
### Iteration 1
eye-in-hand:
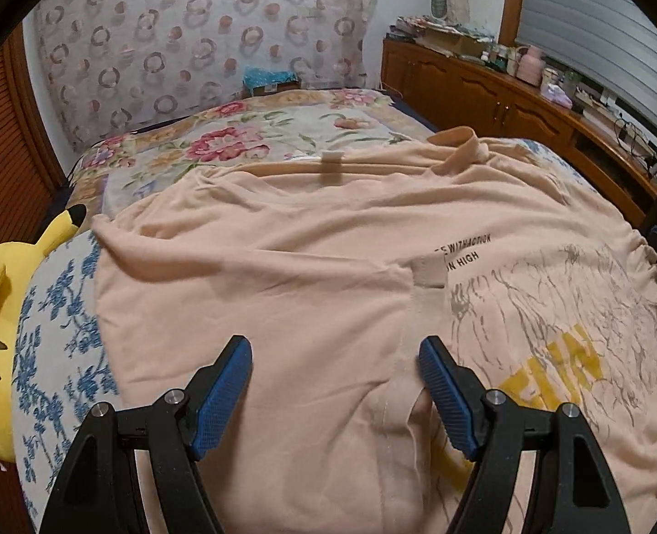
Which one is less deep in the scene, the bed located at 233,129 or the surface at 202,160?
The surface at 202,160.

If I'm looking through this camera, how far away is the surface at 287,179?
0.199 meters.

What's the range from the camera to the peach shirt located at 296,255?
0.156 meters.


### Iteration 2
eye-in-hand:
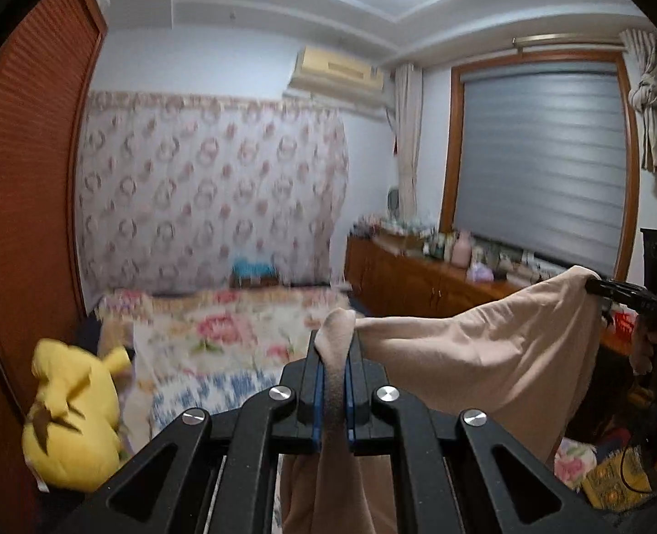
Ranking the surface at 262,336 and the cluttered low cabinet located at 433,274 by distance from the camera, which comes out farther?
The cluttered low cabinet located at 433,274.

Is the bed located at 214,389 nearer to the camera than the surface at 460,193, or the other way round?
The bed located at 214,389.

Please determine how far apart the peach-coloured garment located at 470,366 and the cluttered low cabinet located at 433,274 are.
1.657 meters.

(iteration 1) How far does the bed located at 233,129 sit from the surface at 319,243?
0.899 meters.


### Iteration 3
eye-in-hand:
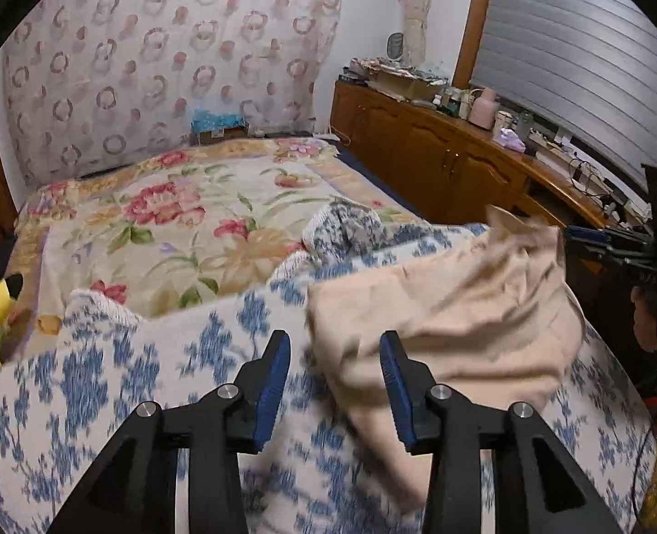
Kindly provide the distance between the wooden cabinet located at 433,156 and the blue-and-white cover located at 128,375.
1.464 meters.

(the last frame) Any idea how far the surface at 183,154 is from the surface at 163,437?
1.166 meters.

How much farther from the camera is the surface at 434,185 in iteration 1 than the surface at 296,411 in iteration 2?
0.126 meters.

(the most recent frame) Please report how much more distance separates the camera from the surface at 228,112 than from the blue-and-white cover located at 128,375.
1.349 meters.

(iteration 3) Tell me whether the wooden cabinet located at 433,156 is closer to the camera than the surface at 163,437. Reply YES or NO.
NO.

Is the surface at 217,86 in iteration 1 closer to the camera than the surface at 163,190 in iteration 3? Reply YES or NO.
NO.

